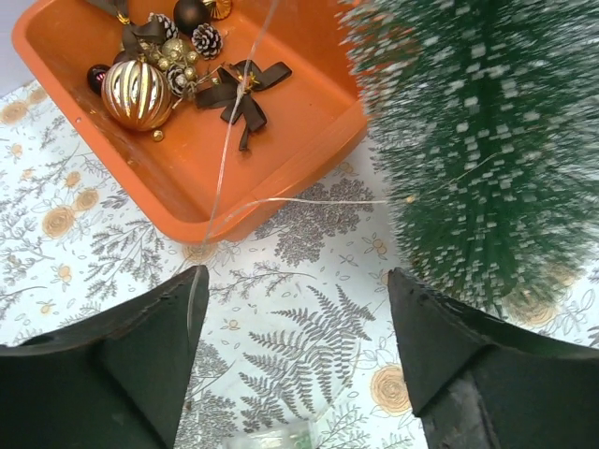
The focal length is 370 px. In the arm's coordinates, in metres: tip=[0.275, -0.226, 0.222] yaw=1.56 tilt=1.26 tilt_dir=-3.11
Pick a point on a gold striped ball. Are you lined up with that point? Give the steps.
Gold striped ball: pixel (136, 93)
Spot straight below the gripper: (326, 334)
Offset right in the picture ≈ -0.196 m
Offset up in the picture ≈ 0.241 m
Picture right, in the arm's axes = (cos(yaw), sin(yaw)) = (cos(1.56), sin(1.56)) = (0.011, 1.000)
Picture up, in the arm's axes = (-sin(yaw), cos(yaw)) = (-1.000, 0.011)
Move = offset right * picture right + offset up * picture up = -0.196 * (0.011, 1.000) + 0.241 * (-1.000, 0.011) = (-0.243, -0.193) m
Goal = tip + move = (0.275, -0.226) + (-0.243, -0.193) = (0.032, -0.419) m
Length of the move = sqrt((-0.243)^2 + (-0.193)^2) = 0.310 m
Lined up (within 0.02 m)? 0.310 >= 0.02, so no
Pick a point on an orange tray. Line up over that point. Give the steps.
Orange tray: pixel (313, 98)
Spot straight below the gripper: (326, 334)
Offset right in the picture ≈ -0.011 m
Offset up in the picture ≈ 0.271 m
Picture right, in the arm's axes = (cos(yaw), sin(yaw)) = (cos(1.56), sin(1.56)) = (0.011, 1.000)
Picture up, in the arm's axes = (-sin(yaw), cos(yaw)) = (-1.000, 0.011)
Move = offset right * picture right + offset up * picture up = -0.011 * (0.011, 1.000) + 0.271 * (-1.000, 0.011) = (-0.271, -0.008) m
Goal = tip + move = (0.275, -0.226) + (-0.271, -0.008) = (0.004, -0.234) m
Length of the move = sqrt((-0.271)^2 + (-0.008)^2) = 0.271 m
Already lined up (within 0.02 m)? 0.271 >= 0.02, so no
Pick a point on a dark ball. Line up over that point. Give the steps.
Dark ball: pixel (94, 81)
Spot straight below the gripper: (326, 334)
Offset right in the picture ≈ -0.282 m
Offset up in the picture ≈ 0.300 m
Picture right, in the arm's axes = (cos(yaw), sin(yaw)) = (cos(1.56), sin(1.56)) = (0.011, 1.000)
Picture up, in the arm's axes = (-sin(yaw), cos(yaw)) = (-1.000, 0.011)
Move = offset right * picture right + offset up * picture up = -0.282 * (0.011, 1.000) + 0.300 * (-1.000, 0.011) = (-0.303, -0.279) m
Goal = tip + move = (0.275, -0.226) + (-0.303, -0.279) = (-0.028, -0.505) m
Length of the move = sqrt((-0.303)^2 + (-0.279)^2) = 0.412 m
Already lined up (within 0.02 m)? 0.412 >= 0.02, so no
